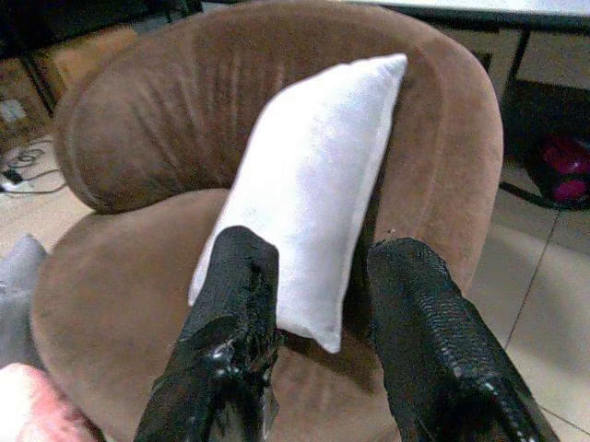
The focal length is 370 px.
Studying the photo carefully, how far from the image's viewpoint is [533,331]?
3.088ft

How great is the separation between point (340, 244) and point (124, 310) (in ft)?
1.213

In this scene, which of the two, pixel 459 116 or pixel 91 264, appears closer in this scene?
pixel 459 116

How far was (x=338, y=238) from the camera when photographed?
0.479 metres

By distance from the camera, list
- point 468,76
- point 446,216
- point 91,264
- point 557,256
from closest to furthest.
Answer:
point 446,216 < point 468,76 < point 91,264 < point 557,256

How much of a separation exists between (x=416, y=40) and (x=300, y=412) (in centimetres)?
57.5

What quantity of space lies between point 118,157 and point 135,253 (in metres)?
0.220

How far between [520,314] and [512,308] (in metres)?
0.023

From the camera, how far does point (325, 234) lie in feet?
1.563

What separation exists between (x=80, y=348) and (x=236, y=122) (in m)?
0.494

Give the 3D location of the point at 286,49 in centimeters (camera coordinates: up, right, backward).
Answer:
(32.2, -2.0, -71.0)

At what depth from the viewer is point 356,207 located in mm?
498

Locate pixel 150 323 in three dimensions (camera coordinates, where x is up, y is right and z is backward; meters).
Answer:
(-0.162, -0.224, -0.574)

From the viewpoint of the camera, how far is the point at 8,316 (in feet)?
2.238

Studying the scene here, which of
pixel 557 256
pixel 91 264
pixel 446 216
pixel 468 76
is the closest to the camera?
pixel 446 216

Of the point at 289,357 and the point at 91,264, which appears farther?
the point at 91,264

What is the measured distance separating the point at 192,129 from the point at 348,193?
1.506 ft

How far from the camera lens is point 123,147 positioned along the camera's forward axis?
779 mm

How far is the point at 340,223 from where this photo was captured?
19.09 inches

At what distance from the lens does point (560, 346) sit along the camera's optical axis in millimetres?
907

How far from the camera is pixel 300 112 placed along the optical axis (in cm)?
53.7

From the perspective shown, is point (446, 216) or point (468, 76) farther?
point (468, 76)

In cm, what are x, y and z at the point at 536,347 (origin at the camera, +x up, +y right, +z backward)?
(-31.5, 58.5, -91.1)
